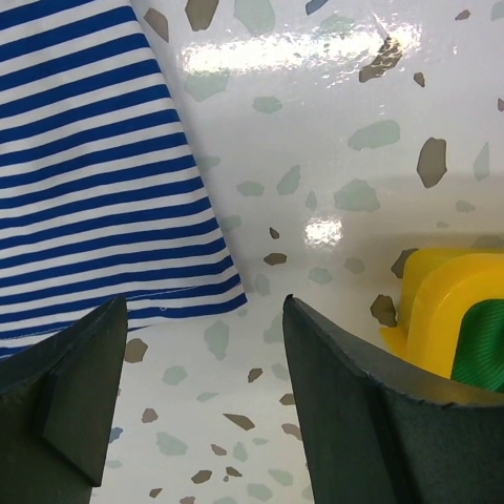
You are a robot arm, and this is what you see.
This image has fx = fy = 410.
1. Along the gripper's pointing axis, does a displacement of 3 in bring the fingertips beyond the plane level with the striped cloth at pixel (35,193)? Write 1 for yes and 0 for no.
1
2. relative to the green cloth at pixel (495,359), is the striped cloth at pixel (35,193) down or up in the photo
up
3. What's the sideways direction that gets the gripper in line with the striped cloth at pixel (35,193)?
left
